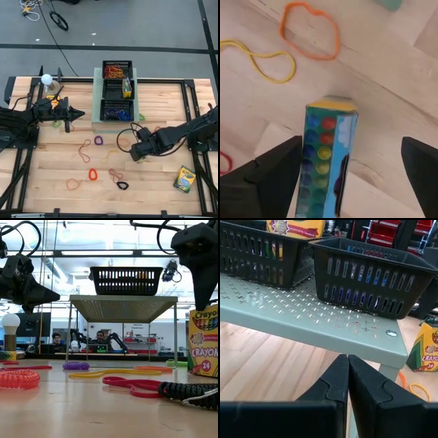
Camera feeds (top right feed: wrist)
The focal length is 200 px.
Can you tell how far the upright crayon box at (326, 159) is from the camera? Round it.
approximately 11 centimetres
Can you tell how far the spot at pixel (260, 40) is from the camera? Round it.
approximately 20 centimetres
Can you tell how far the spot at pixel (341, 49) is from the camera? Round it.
approximately 19 centimetres
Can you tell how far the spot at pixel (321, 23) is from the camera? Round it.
approximately 19 centimetres
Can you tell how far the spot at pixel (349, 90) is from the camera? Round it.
approximately 20 centimetres
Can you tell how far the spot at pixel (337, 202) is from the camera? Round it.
approximately 11 centimetres
